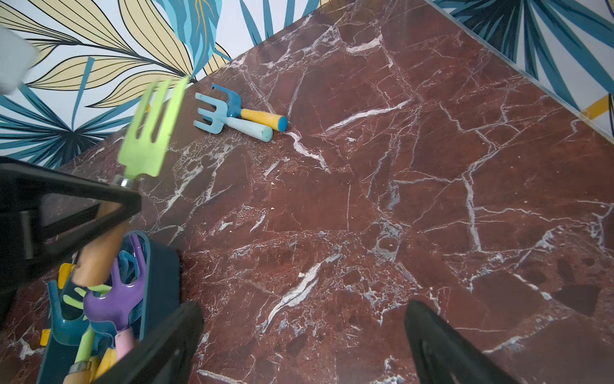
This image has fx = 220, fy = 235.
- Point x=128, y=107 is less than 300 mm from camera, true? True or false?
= false
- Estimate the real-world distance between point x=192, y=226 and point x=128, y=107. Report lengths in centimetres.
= 41.4
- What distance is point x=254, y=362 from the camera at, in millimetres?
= 254
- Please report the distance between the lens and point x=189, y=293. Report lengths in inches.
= 12.6
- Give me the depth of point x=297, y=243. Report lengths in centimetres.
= 29.3
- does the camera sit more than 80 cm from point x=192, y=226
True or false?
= false
